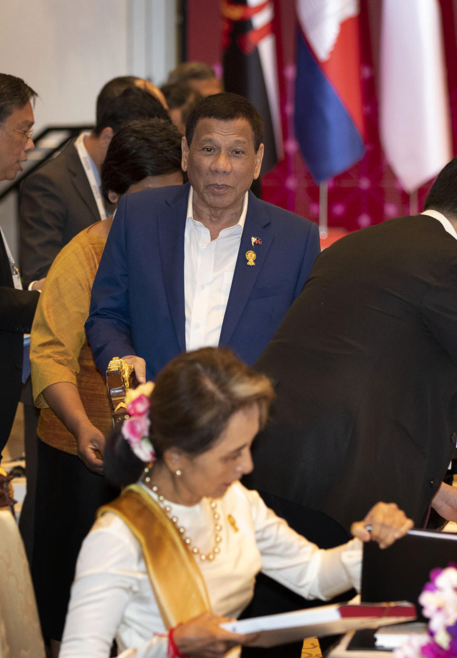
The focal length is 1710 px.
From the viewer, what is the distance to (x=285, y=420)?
3.84m

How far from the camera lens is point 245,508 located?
3322 millimetres

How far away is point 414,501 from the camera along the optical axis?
388 centimetres

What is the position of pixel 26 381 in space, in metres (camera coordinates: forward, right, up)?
(6.62, -0.78, -0.20)

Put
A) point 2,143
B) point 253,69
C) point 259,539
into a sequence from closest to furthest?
point 259,539 → point 2,143 → point 253,69

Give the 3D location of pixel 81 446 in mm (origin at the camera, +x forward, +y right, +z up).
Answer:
(4410, -381, -303)

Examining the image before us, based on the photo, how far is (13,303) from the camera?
5566 millimetres

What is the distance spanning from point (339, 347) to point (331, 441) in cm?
23

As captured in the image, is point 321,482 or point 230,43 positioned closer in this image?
point 321,482

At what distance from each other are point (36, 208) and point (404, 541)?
13.7 ft

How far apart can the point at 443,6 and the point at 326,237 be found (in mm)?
2086

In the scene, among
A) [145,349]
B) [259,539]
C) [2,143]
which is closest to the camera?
[259,539]

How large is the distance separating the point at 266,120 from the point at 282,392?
8.76 meters

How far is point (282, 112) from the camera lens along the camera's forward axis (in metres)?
14.2

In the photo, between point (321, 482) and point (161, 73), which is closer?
point (321, 482)

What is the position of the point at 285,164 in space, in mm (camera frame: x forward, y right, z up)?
(14305, 477, 1381)

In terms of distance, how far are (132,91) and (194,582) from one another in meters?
4.07

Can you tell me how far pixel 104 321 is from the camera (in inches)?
179

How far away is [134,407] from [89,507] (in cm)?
208

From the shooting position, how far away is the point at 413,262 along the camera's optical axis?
152 inches

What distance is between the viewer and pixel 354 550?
10.4ft

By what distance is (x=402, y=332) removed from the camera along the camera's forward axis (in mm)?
3824

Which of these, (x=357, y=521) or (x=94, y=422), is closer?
(x=357, y=521)
